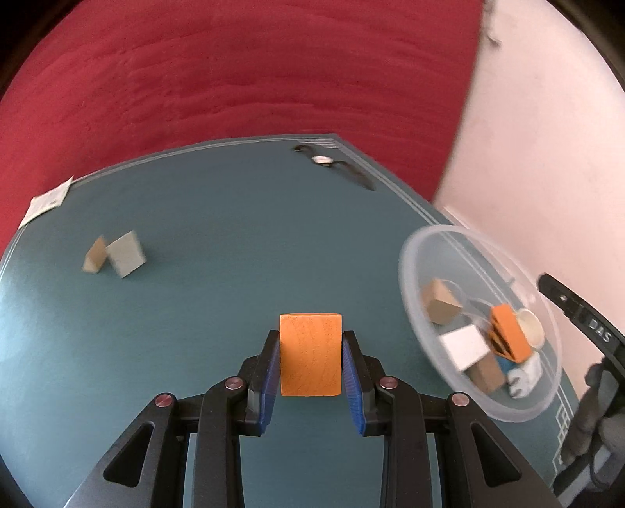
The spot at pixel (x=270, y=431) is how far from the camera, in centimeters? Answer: 12.5 cm
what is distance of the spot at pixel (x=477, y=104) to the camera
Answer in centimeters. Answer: 54.0 cm
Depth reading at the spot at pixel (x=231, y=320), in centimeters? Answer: 17.3 cm
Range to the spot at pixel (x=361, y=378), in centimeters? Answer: 8.0 cm
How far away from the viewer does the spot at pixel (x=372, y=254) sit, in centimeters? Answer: 24.4 cm
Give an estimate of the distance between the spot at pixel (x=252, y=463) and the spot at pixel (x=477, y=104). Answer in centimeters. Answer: 103.6 cm
